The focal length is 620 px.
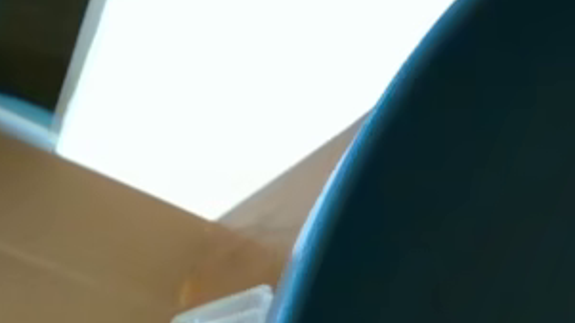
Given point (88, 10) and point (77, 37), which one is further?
point (77, 37)

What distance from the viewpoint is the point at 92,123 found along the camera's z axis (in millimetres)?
1061

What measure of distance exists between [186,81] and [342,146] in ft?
0.768

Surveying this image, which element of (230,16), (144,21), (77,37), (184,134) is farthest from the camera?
(184,134)

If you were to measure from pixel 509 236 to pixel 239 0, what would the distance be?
0.604 m

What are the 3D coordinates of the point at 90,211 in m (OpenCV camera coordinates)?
(-0.397, 0.100, 1.214)

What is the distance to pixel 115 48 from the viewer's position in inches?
33.49

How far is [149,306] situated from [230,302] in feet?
1.967

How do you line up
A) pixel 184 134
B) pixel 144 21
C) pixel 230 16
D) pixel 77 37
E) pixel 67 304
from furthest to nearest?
1. pixel 67 304
2. pixel 184 134
3. pixel 77 37
4. pixel 144 21
5. pixel 230 16

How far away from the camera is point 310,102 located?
0.829 metres

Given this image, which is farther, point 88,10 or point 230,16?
point 88,10

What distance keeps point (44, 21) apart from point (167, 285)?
58.4cm

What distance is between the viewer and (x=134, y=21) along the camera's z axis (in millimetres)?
786

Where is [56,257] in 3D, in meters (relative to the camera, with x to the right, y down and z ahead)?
(-0.452, 0.186, 1.163)

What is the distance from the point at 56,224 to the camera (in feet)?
3.867

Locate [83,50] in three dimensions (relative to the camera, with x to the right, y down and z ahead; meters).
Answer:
(-0.303, -0.164, 0.904)

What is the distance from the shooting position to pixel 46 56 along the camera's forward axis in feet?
3.210

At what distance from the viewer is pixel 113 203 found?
123.6 centimetres

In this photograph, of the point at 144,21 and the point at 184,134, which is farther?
the point at 184,134

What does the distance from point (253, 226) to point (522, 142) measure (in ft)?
2.998

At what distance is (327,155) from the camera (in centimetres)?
86.6

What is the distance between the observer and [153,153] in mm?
1097

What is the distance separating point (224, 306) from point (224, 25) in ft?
1.078
